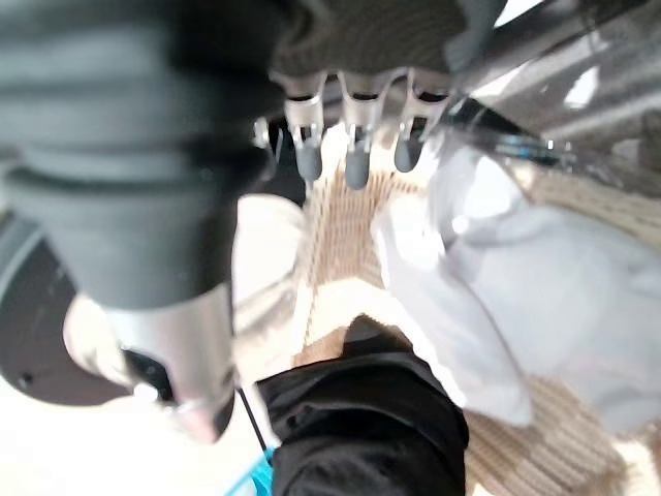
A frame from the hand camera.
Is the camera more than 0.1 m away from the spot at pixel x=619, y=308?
yes

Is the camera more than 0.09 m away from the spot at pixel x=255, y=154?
no

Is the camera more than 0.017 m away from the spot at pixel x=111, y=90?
yes

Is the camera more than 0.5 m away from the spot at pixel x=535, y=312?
no

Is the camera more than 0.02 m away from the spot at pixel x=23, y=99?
yes

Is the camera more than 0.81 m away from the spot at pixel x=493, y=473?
no

